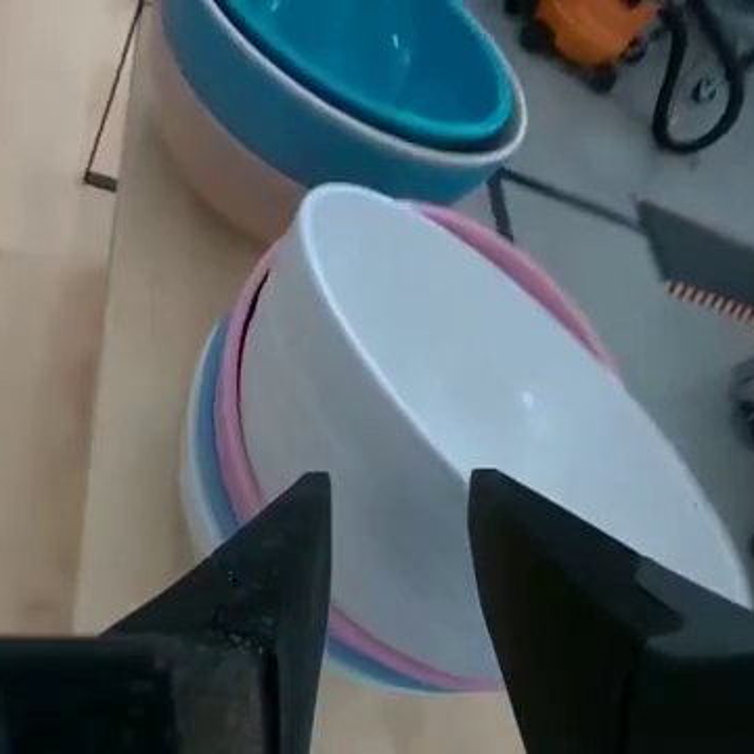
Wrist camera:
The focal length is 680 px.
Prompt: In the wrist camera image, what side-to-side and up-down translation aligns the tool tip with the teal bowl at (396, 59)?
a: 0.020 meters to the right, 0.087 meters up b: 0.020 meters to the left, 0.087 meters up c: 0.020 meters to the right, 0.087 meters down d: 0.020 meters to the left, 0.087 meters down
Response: a: 0.020 meters to the right, 0.087 meters up

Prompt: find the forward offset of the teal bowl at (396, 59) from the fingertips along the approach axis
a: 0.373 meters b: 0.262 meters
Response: b: 0.262 meters

